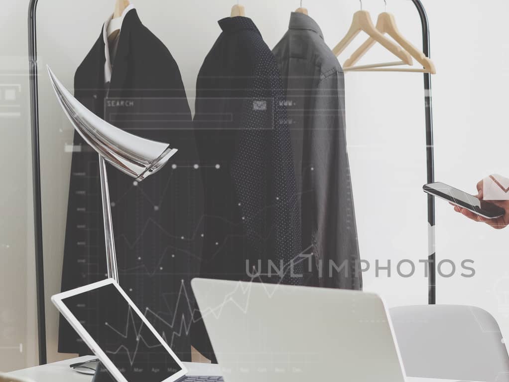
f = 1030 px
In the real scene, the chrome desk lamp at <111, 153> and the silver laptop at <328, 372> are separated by 3 feet, point to point.
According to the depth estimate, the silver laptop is 4 feet from the camera.
